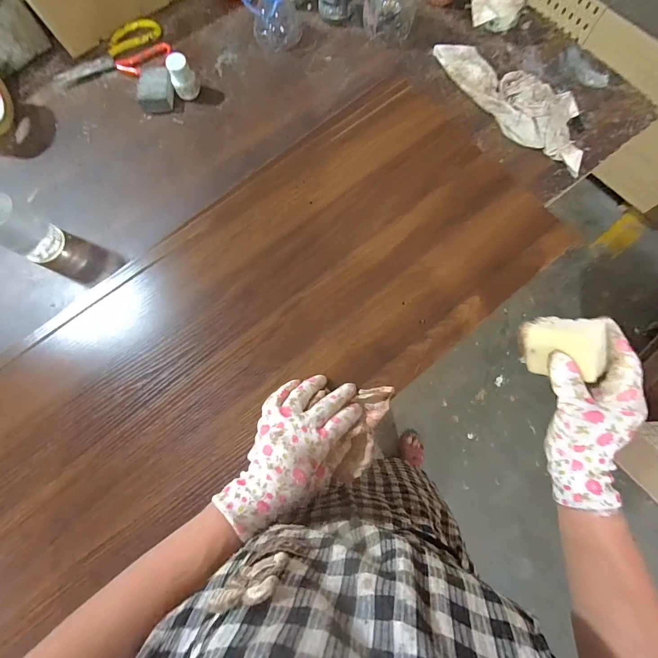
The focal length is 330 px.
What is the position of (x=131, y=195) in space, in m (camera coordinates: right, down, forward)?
(-0.314, -0.212, 0.524)

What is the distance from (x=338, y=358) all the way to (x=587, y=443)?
0.842 feet

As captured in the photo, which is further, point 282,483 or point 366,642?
point 282,483

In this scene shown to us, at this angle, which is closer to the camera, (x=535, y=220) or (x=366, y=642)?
(x=366, y=642)

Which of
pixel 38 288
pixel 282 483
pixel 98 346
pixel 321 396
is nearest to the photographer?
pixel 282 483

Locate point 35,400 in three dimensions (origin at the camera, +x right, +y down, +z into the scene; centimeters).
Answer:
(-35.6, 8.7, 40.0)

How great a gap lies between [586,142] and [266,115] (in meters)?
0.529

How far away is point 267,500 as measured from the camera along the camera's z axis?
12.68 inches

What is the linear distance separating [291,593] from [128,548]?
259 millimetres

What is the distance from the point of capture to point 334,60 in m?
0.579

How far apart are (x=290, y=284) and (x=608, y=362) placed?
34.5 cm

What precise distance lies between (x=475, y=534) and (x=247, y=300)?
1.125m

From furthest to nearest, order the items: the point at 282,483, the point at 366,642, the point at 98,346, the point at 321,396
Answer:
the point at 98,346 > the point at 321,396 > the point at 282,483 > the point at 366,642

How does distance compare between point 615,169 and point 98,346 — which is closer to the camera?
point 98,346

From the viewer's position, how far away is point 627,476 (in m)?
1.045

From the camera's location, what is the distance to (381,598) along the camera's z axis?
0.201 meters

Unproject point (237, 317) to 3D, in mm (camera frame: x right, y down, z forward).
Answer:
(-116, -14, 417)

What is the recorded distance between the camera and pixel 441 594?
8.48 inches

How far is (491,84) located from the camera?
0.556m

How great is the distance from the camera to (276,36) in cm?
57.7

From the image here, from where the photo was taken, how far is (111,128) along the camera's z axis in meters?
0.548

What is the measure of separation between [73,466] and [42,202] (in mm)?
410

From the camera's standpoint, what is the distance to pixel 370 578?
213 mm
